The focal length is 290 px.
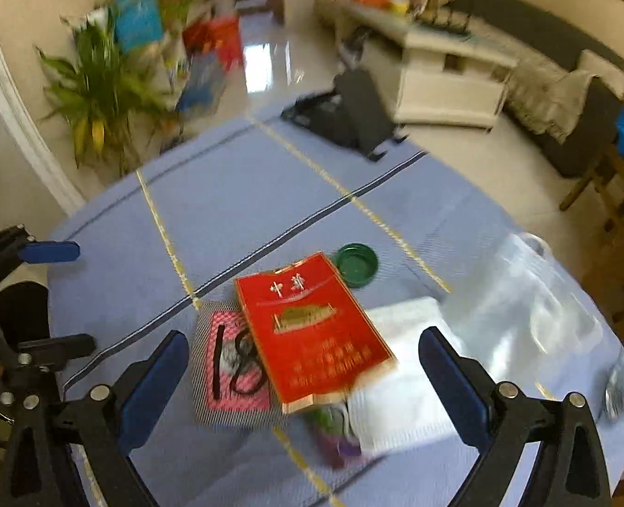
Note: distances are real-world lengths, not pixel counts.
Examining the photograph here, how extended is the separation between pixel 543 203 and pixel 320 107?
1.127 m

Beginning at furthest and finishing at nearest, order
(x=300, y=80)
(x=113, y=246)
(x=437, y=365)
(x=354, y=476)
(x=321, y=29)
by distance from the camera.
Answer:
1. (x=321, y=29)
2. (x=300, y=80)
3. (x=113, y=246)
4. (x=354, y=476)
5. (x=437, y=365)

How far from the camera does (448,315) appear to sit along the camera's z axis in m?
0.174

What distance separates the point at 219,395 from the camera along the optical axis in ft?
0.490

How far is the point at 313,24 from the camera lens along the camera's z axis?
7.729 ft

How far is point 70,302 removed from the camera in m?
0.199

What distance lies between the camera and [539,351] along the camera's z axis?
0.402 feet

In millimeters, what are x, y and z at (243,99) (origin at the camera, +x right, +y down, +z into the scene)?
(-360, -818, 1329)

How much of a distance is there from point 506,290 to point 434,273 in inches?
2.91

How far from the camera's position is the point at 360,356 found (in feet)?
0.480

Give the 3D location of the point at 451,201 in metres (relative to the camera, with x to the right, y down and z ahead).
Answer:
(0.141, -0.052, 0.260)

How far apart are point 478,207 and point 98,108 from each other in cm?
73.4

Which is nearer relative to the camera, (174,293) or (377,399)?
(377,399)

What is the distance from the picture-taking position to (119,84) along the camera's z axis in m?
0.441

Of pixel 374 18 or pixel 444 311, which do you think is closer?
pixel 444 311

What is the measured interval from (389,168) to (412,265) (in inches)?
4.68

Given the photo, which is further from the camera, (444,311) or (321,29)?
(321,29)

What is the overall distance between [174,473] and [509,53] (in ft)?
5.363

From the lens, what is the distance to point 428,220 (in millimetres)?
246

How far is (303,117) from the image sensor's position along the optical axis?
33.0cm

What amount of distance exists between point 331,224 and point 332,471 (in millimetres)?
191

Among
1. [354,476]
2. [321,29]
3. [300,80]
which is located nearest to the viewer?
[354,476]

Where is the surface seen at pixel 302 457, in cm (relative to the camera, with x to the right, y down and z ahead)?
(-0.5, 12.6, 14.4)
